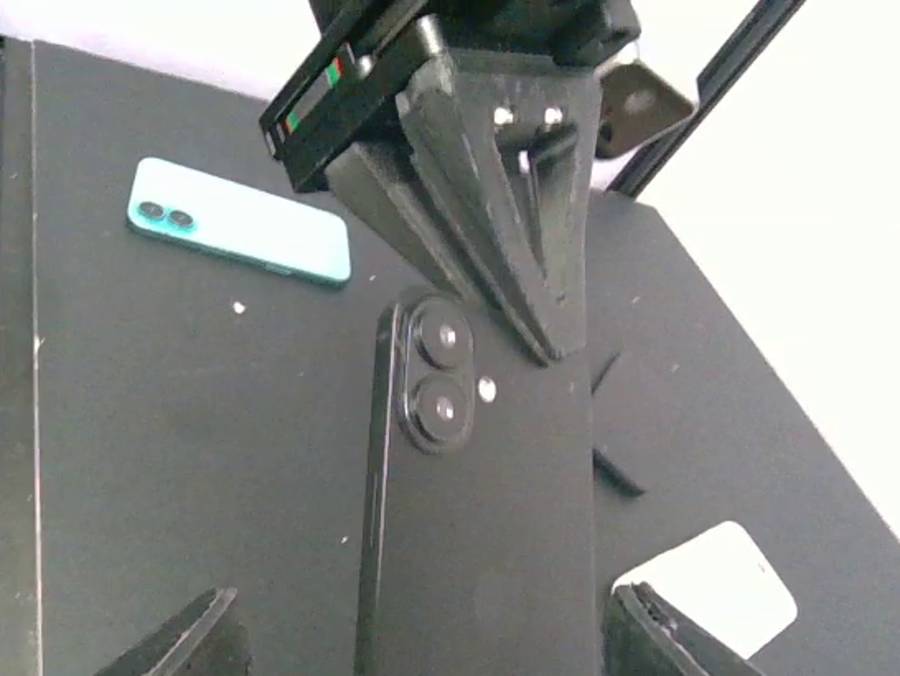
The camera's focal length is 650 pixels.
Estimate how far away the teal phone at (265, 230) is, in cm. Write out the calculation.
Real size ~ 14.8 cm
Edge pixels: (131, 189), (350, 256)
Size in the image = sqrt((350 - 131)**2 + (256 - 189)**2) = 229 px
Distance = focal length * real size / size in the image = 650 * 14.8 / 229 = 42.0 cm
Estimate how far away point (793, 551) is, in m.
0.503
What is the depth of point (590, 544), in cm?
17.5
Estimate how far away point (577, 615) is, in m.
0.165
